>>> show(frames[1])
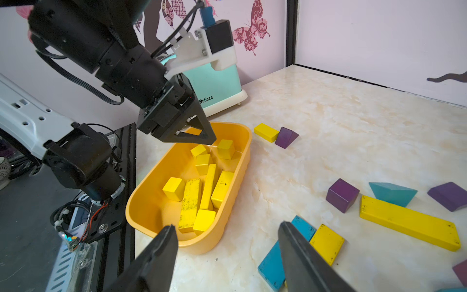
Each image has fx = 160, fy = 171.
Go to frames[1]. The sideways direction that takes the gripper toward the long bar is right.
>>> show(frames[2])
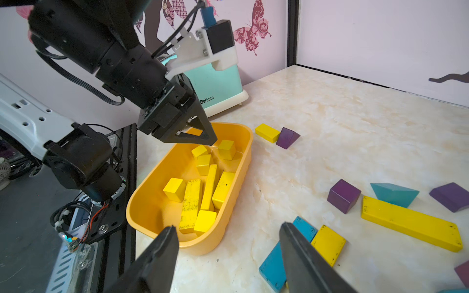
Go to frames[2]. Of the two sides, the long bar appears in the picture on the right.
